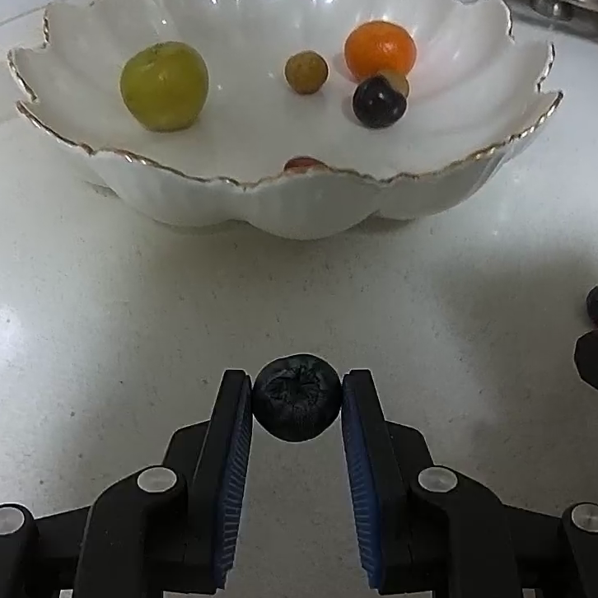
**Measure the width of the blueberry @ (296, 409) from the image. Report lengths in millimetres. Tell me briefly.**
My estimate is 21 mm.

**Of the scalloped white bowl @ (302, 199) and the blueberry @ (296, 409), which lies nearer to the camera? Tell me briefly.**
The blueberry, I think.

